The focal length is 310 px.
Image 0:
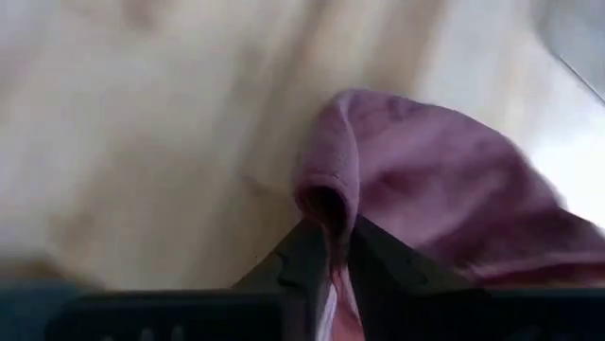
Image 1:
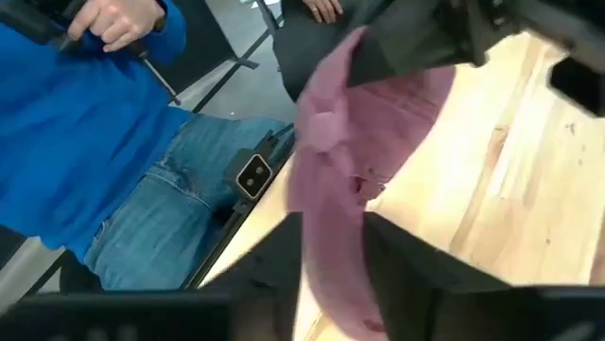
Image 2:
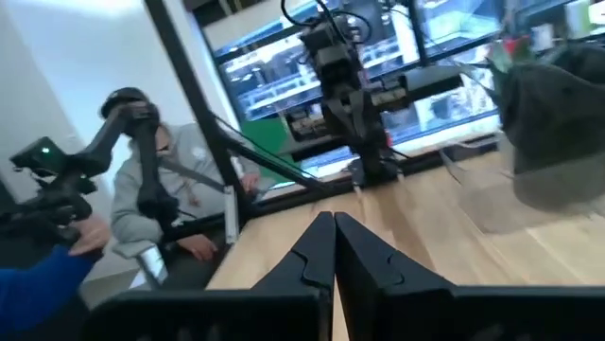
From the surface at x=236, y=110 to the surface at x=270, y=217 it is 285.5 cm.
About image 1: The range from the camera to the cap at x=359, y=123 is 18.0 cm.
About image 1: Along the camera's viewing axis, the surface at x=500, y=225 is 28.3 cm out.
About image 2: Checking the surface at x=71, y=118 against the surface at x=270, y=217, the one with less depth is the surface at x=270, y=217.
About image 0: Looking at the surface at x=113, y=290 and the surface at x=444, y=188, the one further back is the surface at x=444, y=188.
